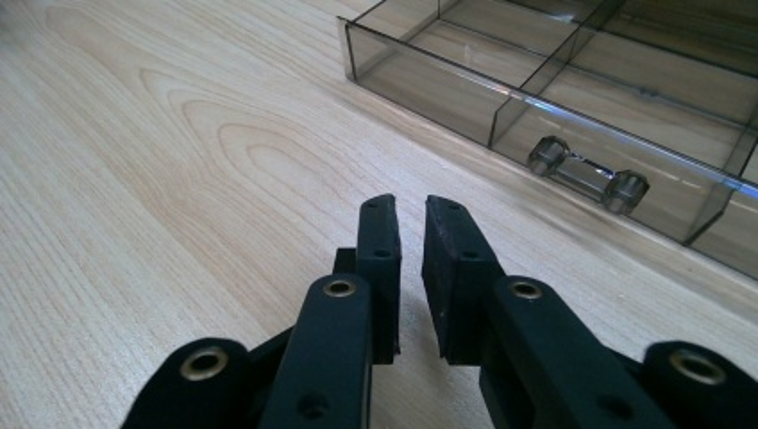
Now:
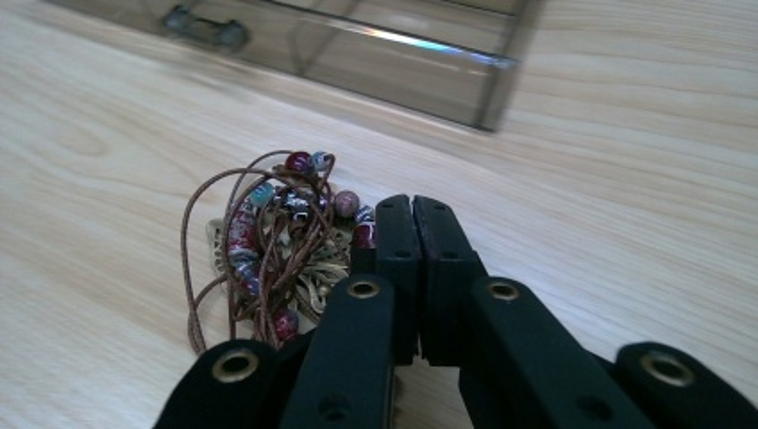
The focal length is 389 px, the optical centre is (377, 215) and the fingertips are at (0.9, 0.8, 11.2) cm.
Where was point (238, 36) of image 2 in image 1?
[639, 193]
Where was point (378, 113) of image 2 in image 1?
out of view
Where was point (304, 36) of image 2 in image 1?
[711, 200]
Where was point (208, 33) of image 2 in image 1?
[591, 178]
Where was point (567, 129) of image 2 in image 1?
out of view
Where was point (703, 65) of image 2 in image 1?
out of view
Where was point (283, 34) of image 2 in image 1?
[687, 195]
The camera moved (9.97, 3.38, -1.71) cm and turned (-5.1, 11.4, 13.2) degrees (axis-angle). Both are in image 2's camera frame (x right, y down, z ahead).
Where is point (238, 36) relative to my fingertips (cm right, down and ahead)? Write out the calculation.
In image 1: (639, 193)
Lens distortion: small
Corrected for the turn = (639, 193) rotated by (5.1, -11.4, -13.2) degrees = (528, 116)
Disparity in x = 528 - 238 = 290 px
Pixels from centre = 528 - 377 = 151 px
Depth = (focal length * move right - pixels from centre * move ahead) / disparity = (389 * 9.97 - 151 * (-1.71)) / 290 = (3878.33 - (-258.21)) / 290 = 4136.54 / 290 = 14.3 cm
Right of the camera = (x - centre x) * depth / focal length = (238 - 377) * 14.3 / 389 = -5.1 cm
Down from the camera = (y - centre y) * depth / focal length = (36 - 215) * 14.3 / 389 = -6.6 cm
Offset = (right, down, depth) - fingertips = (-5.1, -6.6, 14.3) - (0.9, 0.8, 11.2) = (-6.0, -7.4, 3.1) cm
Is that point where the fingertips would close? no
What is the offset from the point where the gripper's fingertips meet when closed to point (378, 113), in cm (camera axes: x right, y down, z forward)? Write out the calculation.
In image 1: out of view, so can't triangulate
Estimated depth ~ 14.3 cm
Right of the camera = (x - centre x) * depth / focal length = (378 - 377) * 14.3 / 389 = 0.0 cm
Down from the camera = (y - centre y) * depth / focal length = (113 - 215) * 14.3 / 389 = -3.7 cm
Offset = (right, down, depth) - fingertips = (0.0, -3.7, 14.3) - (0.9, 0.8, 11.2) = (-0.9, -4.5, 3.1) cm
Is that point where the fingertips would close? no
